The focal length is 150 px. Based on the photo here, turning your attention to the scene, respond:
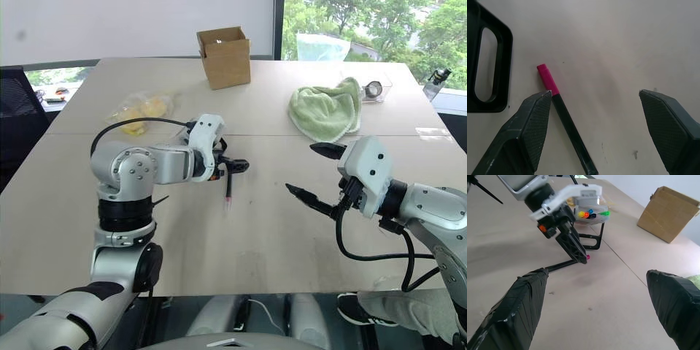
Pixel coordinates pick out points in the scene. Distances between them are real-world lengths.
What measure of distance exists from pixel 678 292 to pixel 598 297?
19.5 centimetres

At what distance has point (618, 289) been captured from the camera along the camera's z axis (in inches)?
11.01

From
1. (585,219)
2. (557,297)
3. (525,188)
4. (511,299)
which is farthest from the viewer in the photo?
(585,219)

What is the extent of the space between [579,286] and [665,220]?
373 millimetres

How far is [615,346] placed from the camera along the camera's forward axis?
0.666 feet

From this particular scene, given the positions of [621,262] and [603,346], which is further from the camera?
[621,262]

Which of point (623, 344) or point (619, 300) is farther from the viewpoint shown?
point (619, 300)

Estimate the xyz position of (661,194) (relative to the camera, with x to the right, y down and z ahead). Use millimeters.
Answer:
(235, -206, 439)

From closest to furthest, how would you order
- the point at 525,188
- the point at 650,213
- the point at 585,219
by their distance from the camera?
the point at 525,188, the point at 585,219, the point at 650,213

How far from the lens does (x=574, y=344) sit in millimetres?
194

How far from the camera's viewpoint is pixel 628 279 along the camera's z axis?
30.7 cm

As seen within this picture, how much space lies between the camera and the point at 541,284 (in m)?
0.090

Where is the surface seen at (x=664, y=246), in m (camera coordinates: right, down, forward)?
(0.250, -0.050, 0.451)

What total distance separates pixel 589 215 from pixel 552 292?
0.160 m

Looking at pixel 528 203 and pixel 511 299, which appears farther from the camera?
pixel 528 203

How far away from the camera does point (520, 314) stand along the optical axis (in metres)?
0.060

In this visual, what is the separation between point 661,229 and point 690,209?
9.1 cm

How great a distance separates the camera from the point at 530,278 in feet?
0.255

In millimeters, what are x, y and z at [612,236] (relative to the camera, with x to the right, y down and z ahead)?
(83, -73, 421)

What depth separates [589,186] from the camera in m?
0.211

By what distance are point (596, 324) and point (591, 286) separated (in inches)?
2.76

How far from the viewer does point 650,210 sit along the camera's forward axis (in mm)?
473
